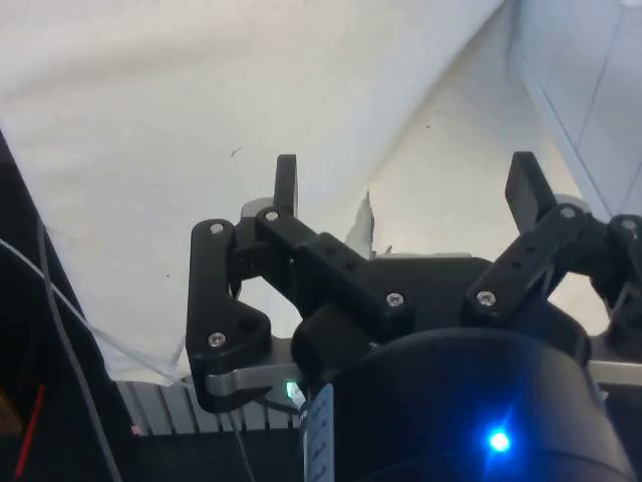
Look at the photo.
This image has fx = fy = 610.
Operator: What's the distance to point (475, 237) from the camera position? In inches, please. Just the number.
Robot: 29.2
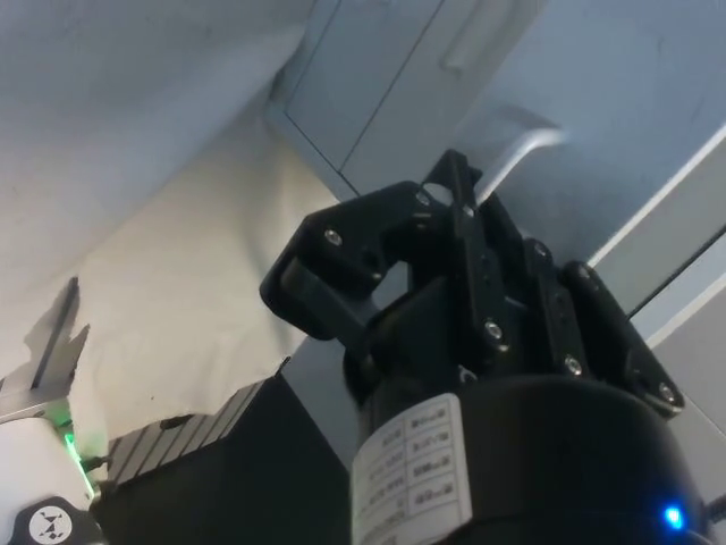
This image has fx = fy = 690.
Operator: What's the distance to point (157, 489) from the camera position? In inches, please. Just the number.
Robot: 43.3
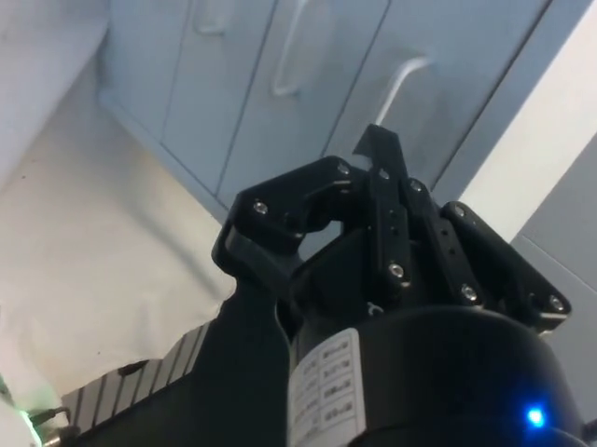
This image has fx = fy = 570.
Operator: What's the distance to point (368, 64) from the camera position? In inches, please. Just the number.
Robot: 12.8
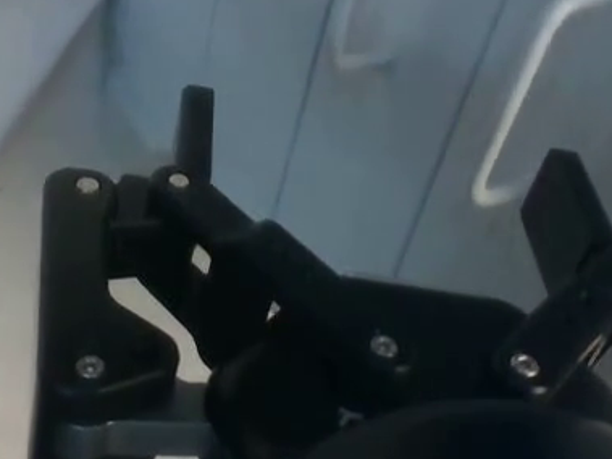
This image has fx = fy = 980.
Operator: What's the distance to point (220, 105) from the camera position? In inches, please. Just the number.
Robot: 17.7
